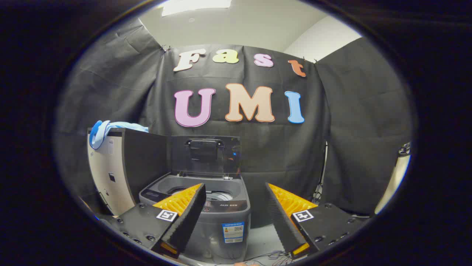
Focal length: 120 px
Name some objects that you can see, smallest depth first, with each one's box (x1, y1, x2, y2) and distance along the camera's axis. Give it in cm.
- gray washing machine: [139, 136, 250, 264]; 53.7 cm
- orange letter: [225, 83, 275, 122]; 73.1 cm
- purple letter: [174, 88, 216, 127]; 73.5 cm
- orange letter: [174, 49, 206, 72]; 75.6 cm
- blue letter: [285, 91, 305, 123]; 79.2 cm
- purple letter: [254, 54, 274, 67]; 82.2 cm
- orange letter: [288, 60, 306, 77]; 85.6 cm

